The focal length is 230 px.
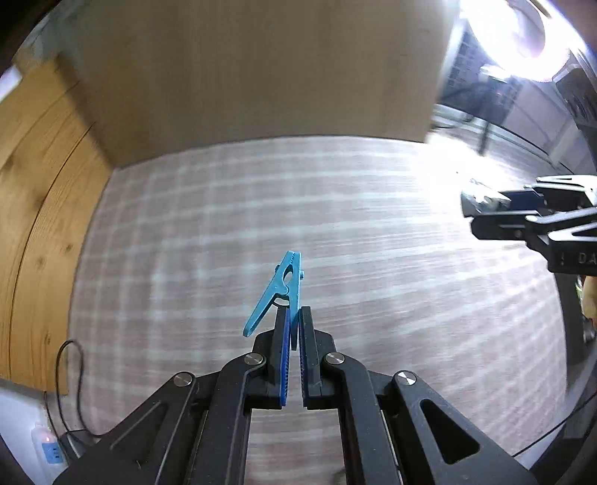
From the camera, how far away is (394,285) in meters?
0.210

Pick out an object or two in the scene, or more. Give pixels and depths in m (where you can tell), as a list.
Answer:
- checked cloth (224, 231): 0.233 m
- blue clothespin (278, 295)

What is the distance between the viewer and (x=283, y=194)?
0.256 metres

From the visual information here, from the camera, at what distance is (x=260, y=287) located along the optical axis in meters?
0.208

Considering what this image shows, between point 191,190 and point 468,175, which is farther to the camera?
point 468,175

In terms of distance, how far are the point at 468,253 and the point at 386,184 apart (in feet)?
0.452

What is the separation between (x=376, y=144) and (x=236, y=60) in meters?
0.237

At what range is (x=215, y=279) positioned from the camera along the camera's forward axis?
210 millimetres

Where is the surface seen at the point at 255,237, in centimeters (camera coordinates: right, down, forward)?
(-4.1, -1.6, 23.1)

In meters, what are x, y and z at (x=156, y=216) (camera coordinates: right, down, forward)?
(-0.170, -0.046, 0.242)

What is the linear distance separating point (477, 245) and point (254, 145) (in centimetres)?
33.6

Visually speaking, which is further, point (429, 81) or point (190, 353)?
point (429, 81)

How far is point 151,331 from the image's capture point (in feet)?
0.600

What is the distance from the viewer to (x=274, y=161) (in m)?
0.282

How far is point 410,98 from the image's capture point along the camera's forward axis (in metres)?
0.269

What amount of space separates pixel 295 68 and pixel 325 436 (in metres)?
0.410

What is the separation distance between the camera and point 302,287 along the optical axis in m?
0.209
